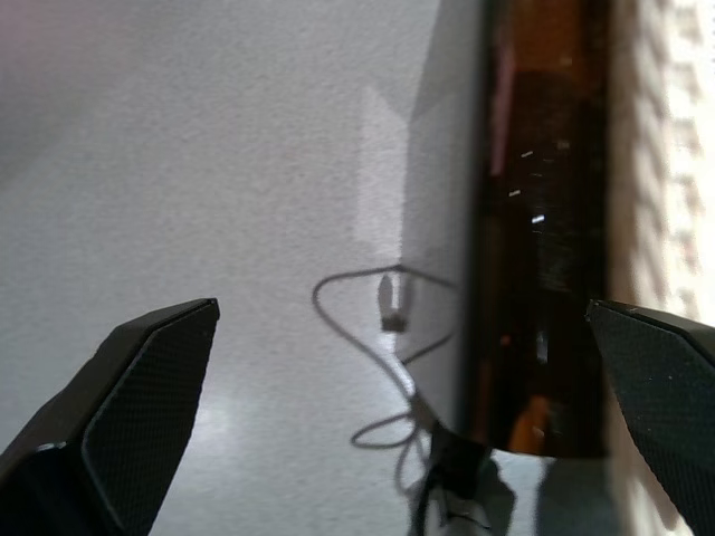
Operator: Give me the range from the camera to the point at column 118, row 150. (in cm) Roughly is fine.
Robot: 61 cm
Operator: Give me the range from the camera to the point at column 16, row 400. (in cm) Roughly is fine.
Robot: 60 cm
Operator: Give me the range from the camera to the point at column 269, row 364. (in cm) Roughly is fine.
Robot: 54 cm
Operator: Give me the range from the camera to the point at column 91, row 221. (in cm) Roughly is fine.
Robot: 61 cm
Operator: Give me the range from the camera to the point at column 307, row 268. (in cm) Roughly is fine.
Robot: 55 cm
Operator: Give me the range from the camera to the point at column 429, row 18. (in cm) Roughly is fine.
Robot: 54 cm
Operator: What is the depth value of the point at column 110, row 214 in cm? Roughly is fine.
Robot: 61 cm
